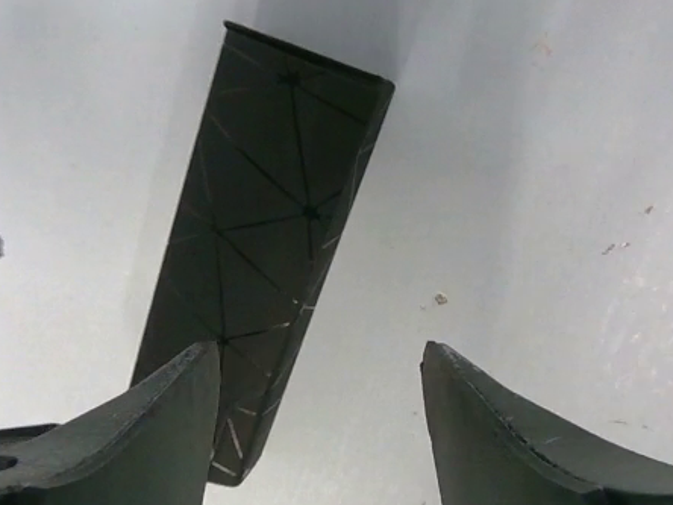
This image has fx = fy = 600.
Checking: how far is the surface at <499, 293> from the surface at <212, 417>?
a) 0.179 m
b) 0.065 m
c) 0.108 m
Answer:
c
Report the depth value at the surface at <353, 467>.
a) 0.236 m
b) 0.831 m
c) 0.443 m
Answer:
a
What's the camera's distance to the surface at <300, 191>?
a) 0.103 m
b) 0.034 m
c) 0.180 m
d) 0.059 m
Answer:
c
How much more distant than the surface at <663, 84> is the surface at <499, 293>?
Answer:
0.028 m
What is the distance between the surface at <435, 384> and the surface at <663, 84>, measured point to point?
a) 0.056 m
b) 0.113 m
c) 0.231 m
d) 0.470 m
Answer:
b
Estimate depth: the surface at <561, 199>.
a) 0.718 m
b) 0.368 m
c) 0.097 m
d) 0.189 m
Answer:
d
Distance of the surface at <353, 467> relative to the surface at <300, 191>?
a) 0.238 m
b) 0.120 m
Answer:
b
